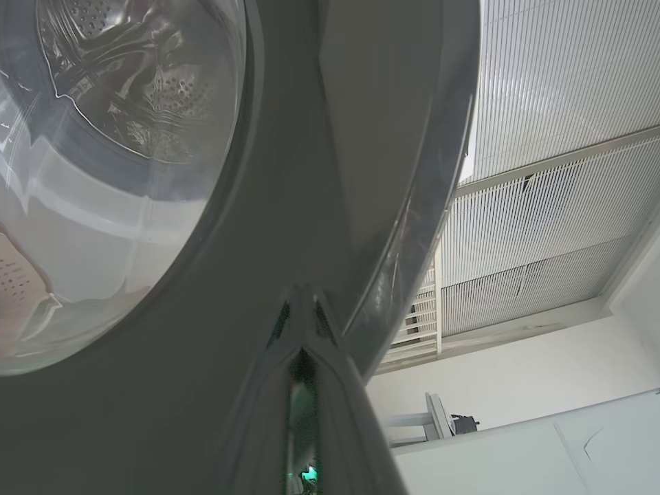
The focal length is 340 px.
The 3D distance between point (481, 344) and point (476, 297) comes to 0.48 m.
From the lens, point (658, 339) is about 2.28 m away.
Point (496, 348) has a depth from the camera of 2.63 m.
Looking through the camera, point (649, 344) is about 2.35 m away.
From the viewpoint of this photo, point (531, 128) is 1.60 m away.
